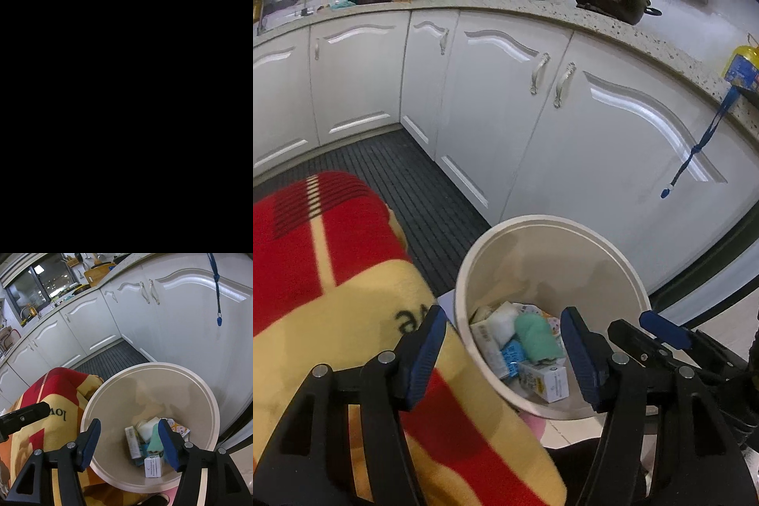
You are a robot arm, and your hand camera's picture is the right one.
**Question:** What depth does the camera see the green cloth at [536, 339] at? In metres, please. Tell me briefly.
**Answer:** Close to 0.373 m.

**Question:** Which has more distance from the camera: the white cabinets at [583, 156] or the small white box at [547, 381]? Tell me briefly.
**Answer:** Looks like the white cabinets.

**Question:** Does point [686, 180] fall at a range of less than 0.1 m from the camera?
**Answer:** no

